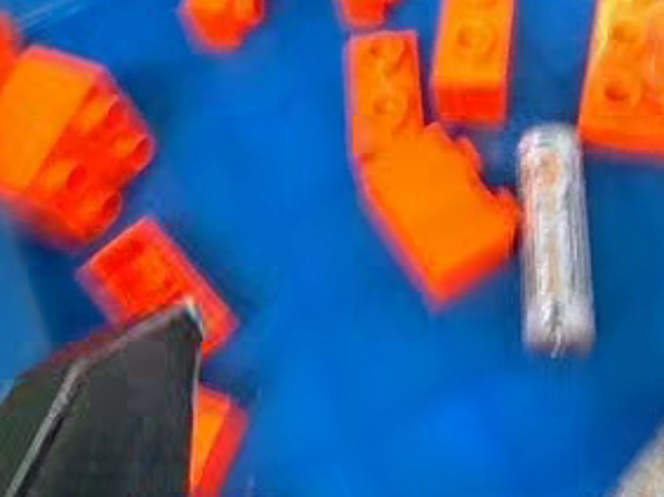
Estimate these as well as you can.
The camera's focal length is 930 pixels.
Prompt: is the batteries at (556,236) thinner than 1 inch across
Response: yep

Prompt: What's the biggest dimension of the batteries at (556,236)?
Response: 2.0 inches

